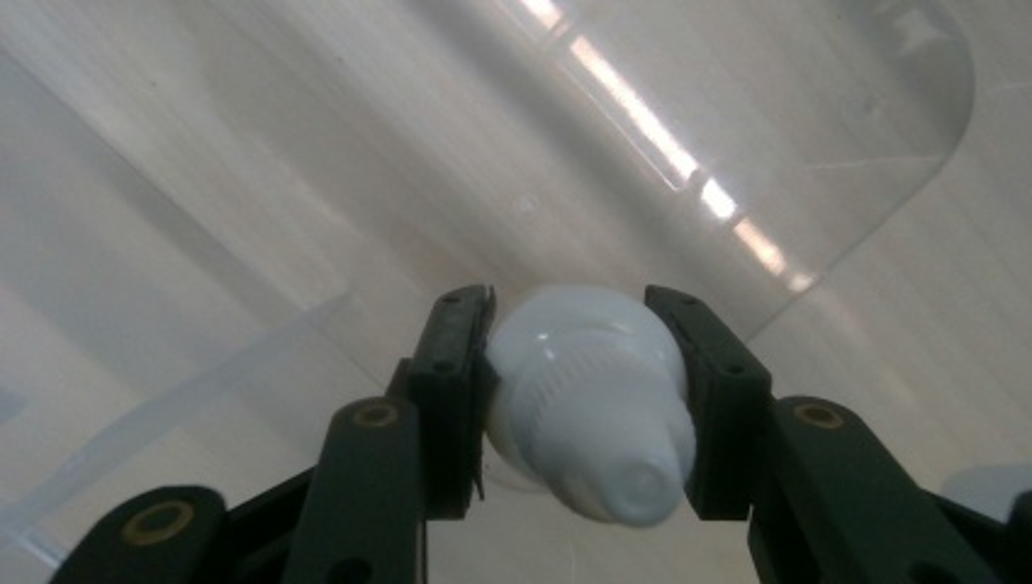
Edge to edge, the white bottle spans 3cm.
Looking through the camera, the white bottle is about 7cm away.
